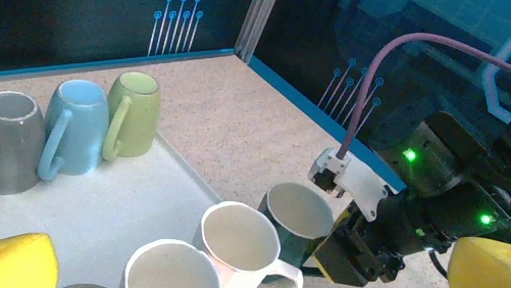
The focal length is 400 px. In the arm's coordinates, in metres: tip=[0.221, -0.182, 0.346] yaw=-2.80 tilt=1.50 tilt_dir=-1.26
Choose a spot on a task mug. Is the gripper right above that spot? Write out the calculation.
Task mug: pixel (297, 212)
Going straight down, the gripper lands: below the picture
Gap right in the picture ~ 0.148 m
Gap up in the picture ~ 0.281 m
Picture right, in the arm's axes = (cos(yaw), sin(yaw)) = (cos(-2.80), sin(-2.80)) = (-0.942, -0.335)
Picture up, in the arm's axes = (-sin(yaw), cos(yaw)) = (0.335, -0.942)
Move = gap right * picture right + gap up * picture up = 0.148 * (-0.942, -0.335) + 0.281 * (0.335, -0.942) = (-0.045, -0.314) m
Target = tip + move = (0.221, -0.182) + (-0.045, -0.314) = (0.176, -0.496) m
Distance to move = sqrt((-0.045)**2 + (-0.314)**2) = 0.317 m
Lined up (within 0.02 m)? 0.317 >= 0.02, so no
